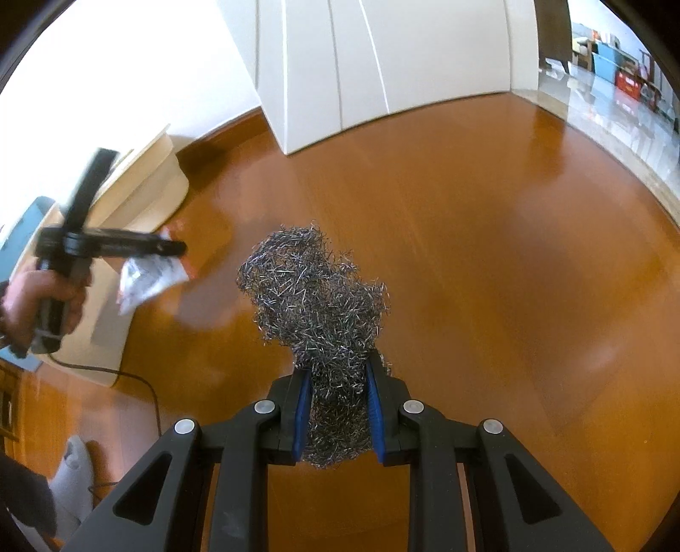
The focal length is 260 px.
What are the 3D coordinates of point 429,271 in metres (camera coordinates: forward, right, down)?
(0.269, 0.100, -0.021)

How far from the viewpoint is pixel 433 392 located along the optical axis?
20.3cm

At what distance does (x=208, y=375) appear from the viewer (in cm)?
26.7

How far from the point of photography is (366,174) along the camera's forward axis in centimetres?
39.3

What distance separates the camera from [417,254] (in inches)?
11.23

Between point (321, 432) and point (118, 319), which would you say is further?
point (118, 319)

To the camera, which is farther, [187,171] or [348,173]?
[187,171]

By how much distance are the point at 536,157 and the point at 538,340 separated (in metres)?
0.377

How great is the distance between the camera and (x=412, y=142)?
42.4cm

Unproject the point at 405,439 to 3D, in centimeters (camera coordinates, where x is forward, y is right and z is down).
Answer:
(6.6, 2.0, 4.4)

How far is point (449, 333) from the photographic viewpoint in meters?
0.228

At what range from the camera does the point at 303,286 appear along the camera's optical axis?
11.7 cm

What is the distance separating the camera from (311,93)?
1.361 ft

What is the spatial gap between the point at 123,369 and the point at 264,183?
424mm

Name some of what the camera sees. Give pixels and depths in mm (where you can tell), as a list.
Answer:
- wrapper (149, 278)
- orange-brown wooden floor (468, 238): 279 mm
- pale beige container (145, 187): 424 mm
- black cable (137, 377)
- grey steel wool scourer (317, 293): 117 mm

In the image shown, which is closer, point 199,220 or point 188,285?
point 188,285

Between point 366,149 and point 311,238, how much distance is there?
39.9cm

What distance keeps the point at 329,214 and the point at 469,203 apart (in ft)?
0.648
